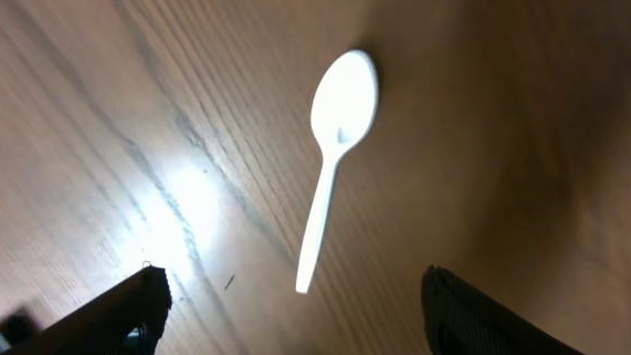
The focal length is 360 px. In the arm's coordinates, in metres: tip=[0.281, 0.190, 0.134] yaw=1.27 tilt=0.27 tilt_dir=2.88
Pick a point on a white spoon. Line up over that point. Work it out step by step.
White spoon: pixel (346, 94)
Spot straight below the gripper: (292, 170)
Offset right in the image ≈ 0.032 m
Offset up in the image ≈ 0.051 m
Image right, in the arm's axes = (cos(yaw), sin(yaw)) = (cos(1.27), sin(1.27)) = (0.296, 0.955)
Image up, in the arm's axes = (-sin(yaw), cos(yaw)) = (-0.955, 0.296)
Move = offset right × image right + offset up × image up = 0.032 × (0.296, 0.955) + 0.051 × (-0.955, 0.296) = (-0.039, 0.046) m
Goal = tip + move = (0.281, 0.190) + (-0.039, 0.046) = (0.242, 0.236) m
Distance to move = √((-0.039)² + 0.046²) = 0.060 m
Lined up before the move (within 0.02 m)? 0.060 ≥ 0.02, so no
